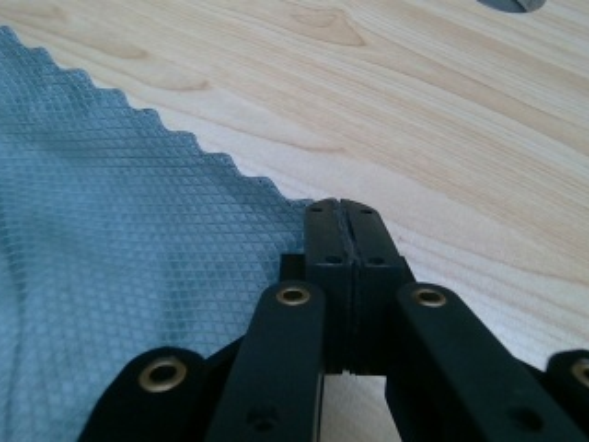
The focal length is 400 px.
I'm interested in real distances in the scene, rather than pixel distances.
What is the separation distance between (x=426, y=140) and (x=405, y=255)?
0.053 m

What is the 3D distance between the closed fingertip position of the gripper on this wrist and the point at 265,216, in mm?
22

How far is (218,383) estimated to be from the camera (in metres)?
0.062

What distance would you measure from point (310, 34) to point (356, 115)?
5.2 centimetres

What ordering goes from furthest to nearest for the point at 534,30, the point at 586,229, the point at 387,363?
1. the point at 534,30
2. the point at 586,229
3. the point at 387,363

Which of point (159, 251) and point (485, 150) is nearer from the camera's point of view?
point (159, 251)

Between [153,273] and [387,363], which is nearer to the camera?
[387,363]

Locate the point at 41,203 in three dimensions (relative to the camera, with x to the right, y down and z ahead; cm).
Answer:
(-7.5, -0.5, 12.0)

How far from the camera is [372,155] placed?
0.160m

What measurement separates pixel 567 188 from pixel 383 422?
118 millimetres

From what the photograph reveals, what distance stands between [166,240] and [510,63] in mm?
178

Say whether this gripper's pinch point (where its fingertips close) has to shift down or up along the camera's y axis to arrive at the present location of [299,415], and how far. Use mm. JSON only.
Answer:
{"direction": "down", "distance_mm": 17}

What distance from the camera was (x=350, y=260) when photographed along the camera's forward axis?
0.084m

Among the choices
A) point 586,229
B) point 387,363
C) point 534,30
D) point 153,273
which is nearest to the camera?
point 387,363

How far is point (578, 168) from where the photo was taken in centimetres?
16.2

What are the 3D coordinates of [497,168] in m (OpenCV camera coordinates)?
(0.083, -0.021, 0.160)

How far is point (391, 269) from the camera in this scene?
79 millimetres

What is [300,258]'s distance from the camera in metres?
0.092

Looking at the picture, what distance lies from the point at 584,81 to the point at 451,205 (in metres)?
0.104

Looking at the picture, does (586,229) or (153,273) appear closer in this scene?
(153,273)

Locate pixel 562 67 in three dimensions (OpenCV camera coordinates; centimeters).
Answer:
(13.0, -7.5, 18.9)

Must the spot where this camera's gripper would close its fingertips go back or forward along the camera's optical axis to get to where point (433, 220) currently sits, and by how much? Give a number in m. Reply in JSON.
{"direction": "forward", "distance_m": 0.036}

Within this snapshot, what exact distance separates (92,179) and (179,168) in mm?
27

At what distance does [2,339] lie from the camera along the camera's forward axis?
98mm

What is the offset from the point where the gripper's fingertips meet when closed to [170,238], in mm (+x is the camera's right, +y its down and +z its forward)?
(-47, -1, 3)

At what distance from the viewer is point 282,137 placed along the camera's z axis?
16.2cm

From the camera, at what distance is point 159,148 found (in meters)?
0.132
